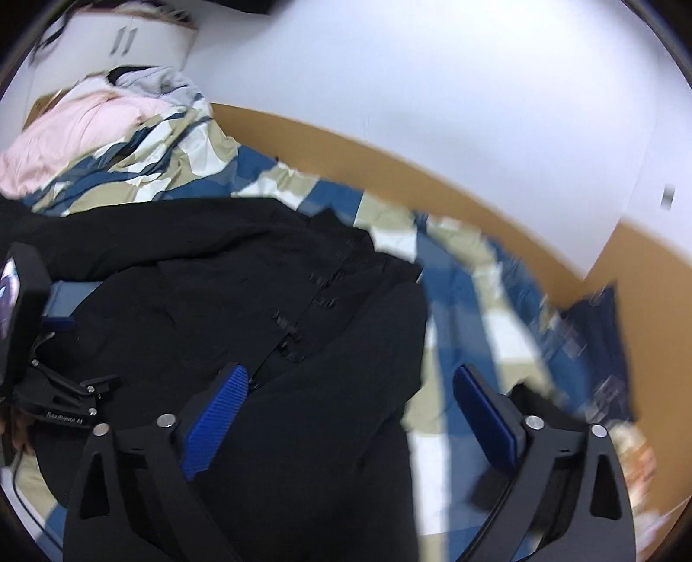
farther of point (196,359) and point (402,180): Point (402,180).
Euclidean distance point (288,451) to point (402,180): 893 mm.
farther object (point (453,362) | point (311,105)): Point (311,105).
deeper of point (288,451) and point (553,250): Point (553,250).
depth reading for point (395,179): 877 mm.
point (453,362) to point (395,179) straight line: 700 mm.
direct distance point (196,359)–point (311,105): 981 mm.
